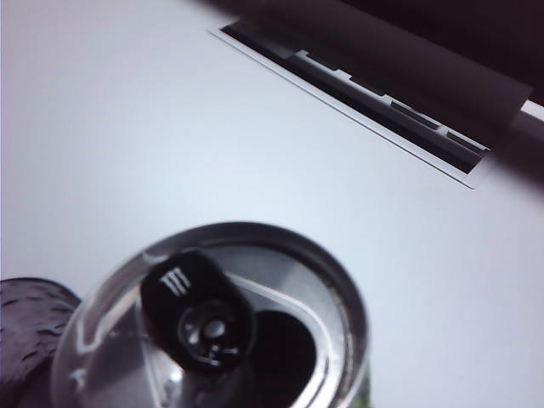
Depth of the point at column 196, row 105 from the viewer? Roughly is fine. About 42 centimetres
80 centimetres — is the point at column 495, row 183 closer than that to the camera? Yes
Guess how far the point at column 113, row 113 is from the lens. Roughly is fine. About 41 centimetres
Give the depth of the point at column 245, row 109 relative to the camera. Roughly is fine. About 42 centimetres
What's the length of the vector from the point at column 151, row 64 to the point at column 13, row 79? Roughly is fine. About 15 centimetres
